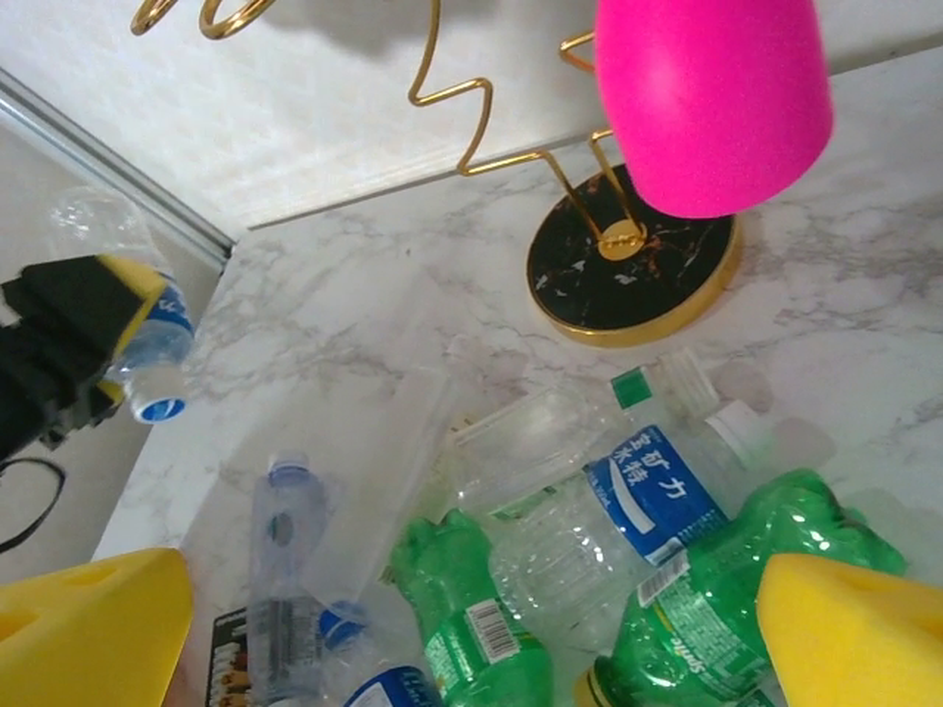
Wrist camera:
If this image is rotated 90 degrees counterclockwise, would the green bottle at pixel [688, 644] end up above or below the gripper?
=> above
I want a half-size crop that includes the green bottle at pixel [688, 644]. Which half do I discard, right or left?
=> left
